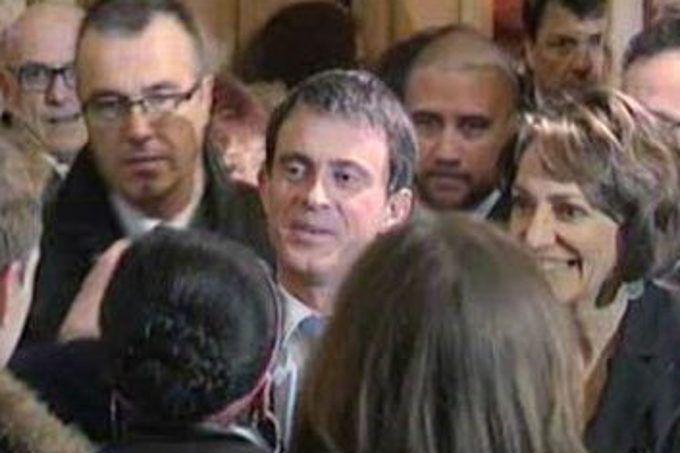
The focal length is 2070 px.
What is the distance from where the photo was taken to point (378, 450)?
1.63 m

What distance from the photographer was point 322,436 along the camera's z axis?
5.52 feet

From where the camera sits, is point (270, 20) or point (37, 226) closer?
point (37, 226)

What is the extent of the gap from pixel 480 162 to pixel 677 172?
579 mm

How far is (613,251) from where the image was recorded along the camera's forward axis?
2700 mm

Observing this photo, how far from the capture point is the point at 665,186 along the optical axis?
2711 mm

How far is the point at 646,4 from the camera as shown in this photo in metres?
4.64

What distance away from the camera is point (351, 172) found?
9.38ft

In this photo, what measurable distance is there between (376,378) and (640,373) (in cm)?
98

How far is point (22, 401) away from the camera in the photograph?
78.5 inches

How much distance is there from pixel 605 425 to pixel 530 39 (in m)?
2.07

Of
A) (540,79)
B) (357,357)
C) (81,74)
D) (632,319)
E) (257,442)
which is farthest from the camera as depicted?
(540,79)

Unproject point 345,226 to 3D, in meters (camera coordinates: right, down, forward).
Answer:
(0.01, 0.00, 2.83)

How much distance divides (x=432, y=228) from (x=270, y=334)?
1.51 ft

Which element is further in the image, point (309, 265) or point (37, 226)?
point (309, 265)

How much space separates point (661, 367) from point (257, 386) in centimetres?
65

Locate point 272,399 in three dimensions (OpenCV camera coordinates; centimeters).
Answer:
(-8, 22, 260)

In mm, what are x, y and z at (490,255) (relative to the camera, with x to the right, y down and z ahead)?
(122, 24, 1690)

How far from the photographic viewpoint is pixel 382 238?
1735 millimetres

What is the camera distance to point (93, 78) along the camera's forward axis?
319 centimetres

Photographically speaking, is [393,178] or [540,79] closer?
[393,178]

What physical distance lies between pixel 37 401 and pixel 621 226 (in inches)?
37.4

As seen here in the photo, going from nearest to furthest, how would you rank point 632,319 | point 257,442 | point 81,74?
1. point 257,442
2. point 632,319
3. point 81,74
